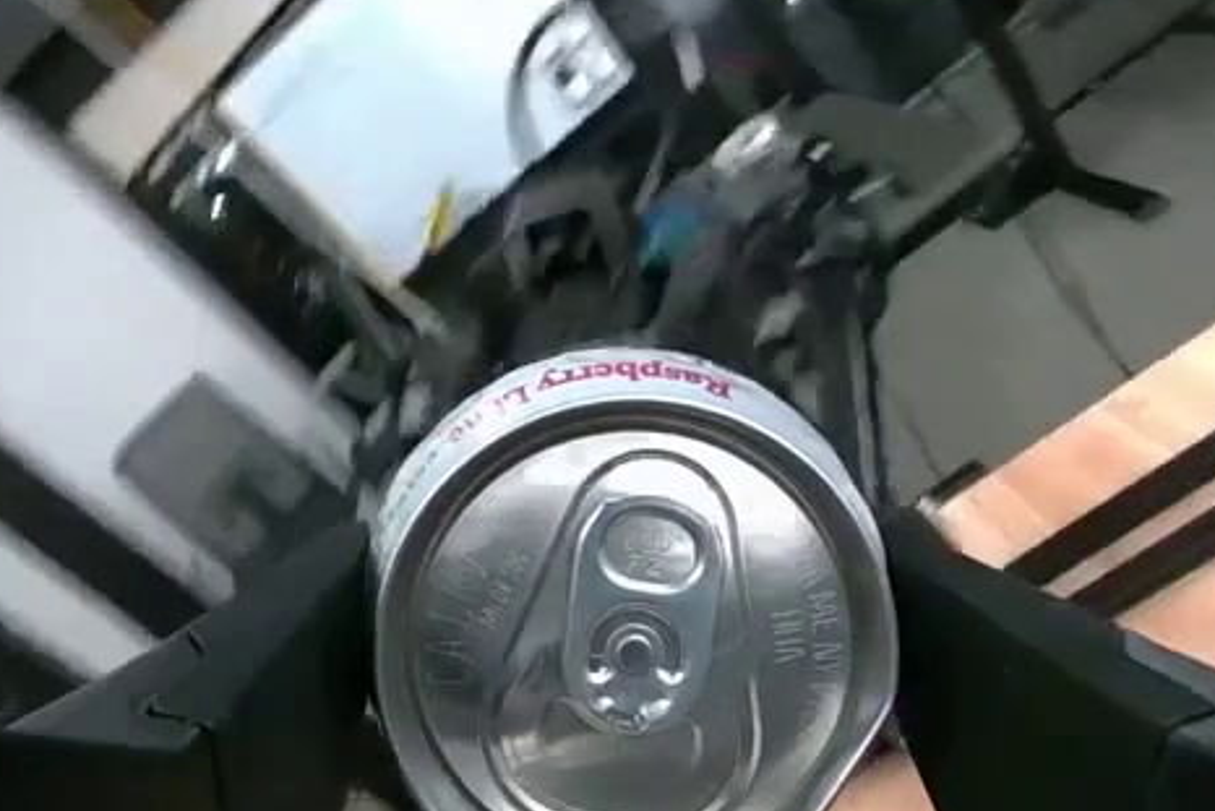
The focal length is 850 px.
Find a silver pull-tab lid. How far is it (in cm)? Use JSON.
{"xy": [629, 606], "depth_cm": 8.9}
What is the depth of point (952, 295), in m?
2.389
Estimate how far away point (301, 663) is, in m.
0.078
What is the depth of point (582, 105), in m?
3.094
